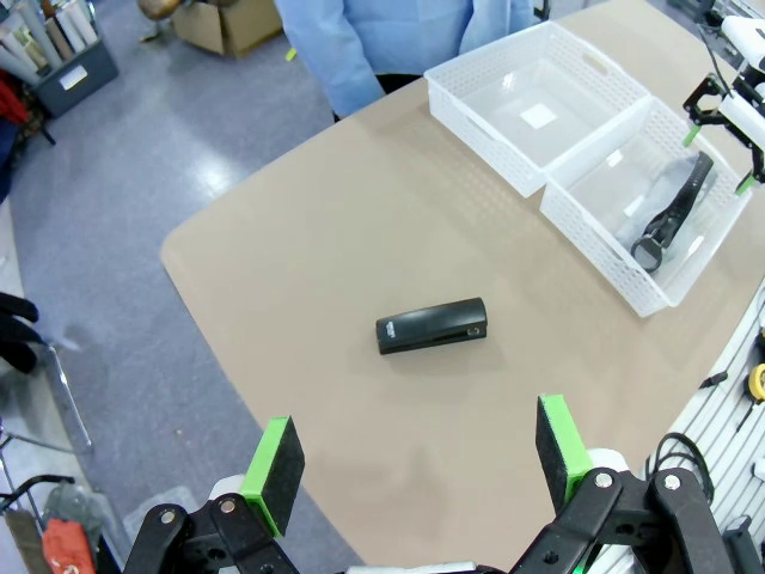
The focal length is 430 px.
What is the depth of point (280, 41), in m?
2.057
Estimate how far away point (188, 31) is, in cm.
199.2
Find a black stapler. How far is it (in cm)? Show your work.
Position in the image: (456, 322)
Opposite edges: (376, 335), (486, 316)
Size in the image = √((486 − 376)² + (335 − 316)²) = 112 px
Real size ≈ 11.3 cm
Distance from the camera = focal length × real size ÷ size in the image = 430 × 11.3 ÷ 112 = 43.4 cm
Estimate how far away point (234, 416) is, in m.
1.339
